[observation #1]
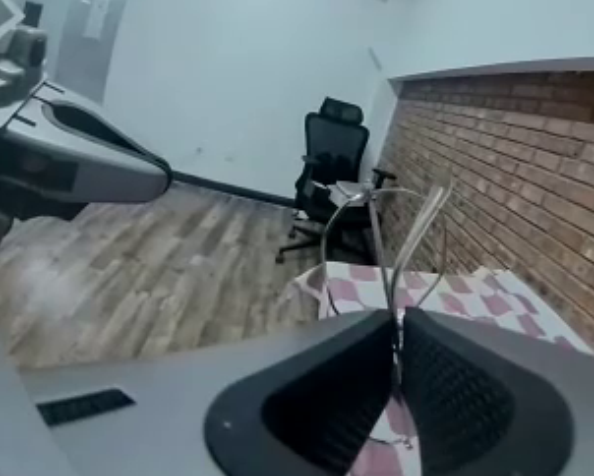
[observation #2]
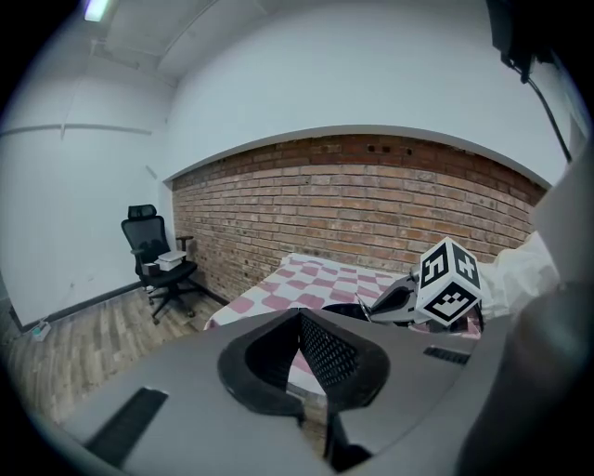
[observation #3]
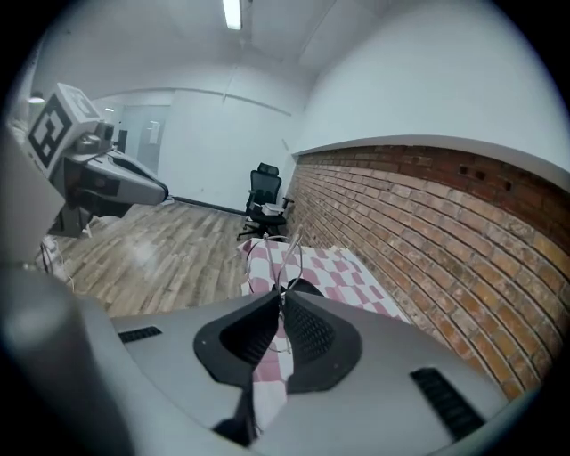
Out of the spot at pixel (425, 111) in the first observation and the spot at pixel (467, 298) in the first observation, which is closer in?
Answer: spot at pixel (467, 298) in the first observation
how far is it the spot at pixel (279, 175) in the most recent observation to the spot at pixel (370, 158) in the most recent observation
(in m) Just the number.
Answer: 1.92
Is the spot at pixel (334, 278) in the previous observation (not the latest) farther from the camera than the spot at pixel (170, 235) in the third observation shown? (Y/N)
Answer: N
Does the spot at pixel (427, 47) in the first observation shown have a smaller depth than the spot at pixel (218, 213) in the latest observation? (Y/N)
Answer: Y
